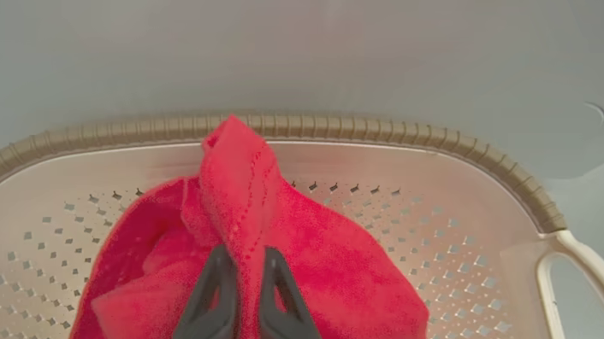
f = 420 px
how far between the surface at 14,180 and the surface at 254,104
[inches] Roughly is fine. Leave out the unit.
5

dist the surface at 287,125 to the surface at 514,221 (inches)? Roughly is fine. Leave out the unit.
4

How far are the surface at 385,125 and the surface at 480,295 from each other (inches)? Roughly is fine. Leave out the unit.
4

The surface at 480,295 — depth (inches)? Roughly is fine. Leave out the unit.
8

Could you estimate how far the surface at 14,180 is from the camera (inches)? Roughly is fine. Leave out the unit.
7

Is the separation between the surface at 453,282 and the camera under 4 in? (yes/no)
No

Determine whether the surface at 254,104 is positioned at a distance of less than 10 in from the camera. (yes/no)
Yes

